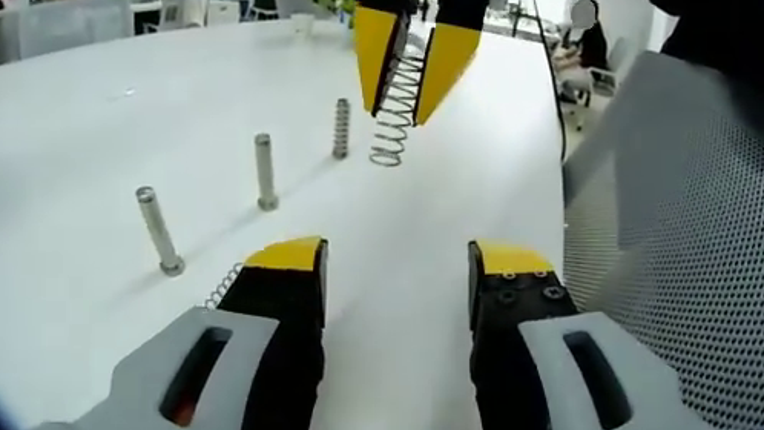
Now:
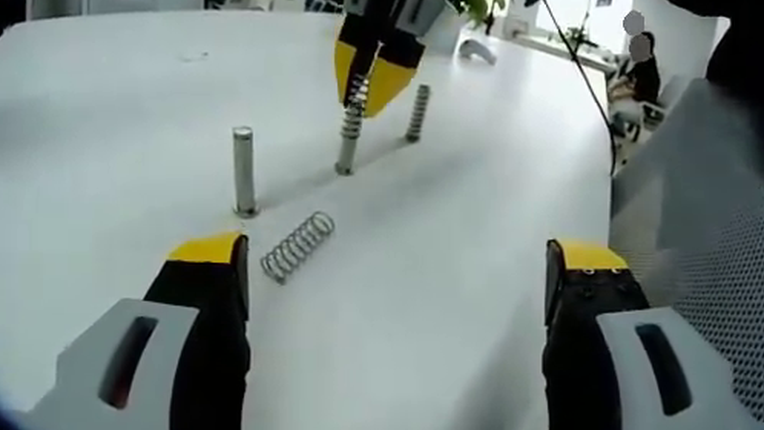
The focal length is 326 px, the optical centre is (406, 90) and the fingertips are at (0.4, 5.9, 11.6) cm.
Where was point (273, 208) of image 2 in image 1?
[201, 258]
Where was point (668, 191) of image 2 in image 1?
[622, 175]
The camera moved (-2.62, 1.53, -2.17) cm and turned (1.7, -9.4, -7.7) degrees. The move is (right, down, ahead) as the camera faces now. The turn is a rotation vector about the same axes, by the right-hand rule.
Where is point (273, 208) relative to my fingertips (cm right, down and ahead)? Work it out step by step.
Match in image 1: (201, 258)
Lens distortion: too large to triangulate
Depth by eye ≈ 18.9 cm
Right of the camera ≈ -8.6 cm
Down from the camera ≈ 7.6 cm
Offset = (right, down, depth) − fingertips = (-8.6, 7.6, 18.9) − (0.4, 5.9, 11.6) = (-9.0, 1.7, 7.3) cm
If I closed now, would that point be between the fingertips? no
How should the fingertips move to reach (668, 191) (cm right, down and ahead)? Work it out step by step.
Match in image 1: (622, 175)
Lens distortion: too large to triangulate
Depth by eye ≈ 21.4 cm
Right of the camera ≈ 23.8 cm
Down from the camera ≈ 9.1 cm
Offset = (right, down, depth) − fingertips = (23.8, 9.1, 21.4) − (0.4, 5.9, 11.6) = (23.4, 3.2, 9.8) cm
If I closed now, would that point be between the fingertips? no
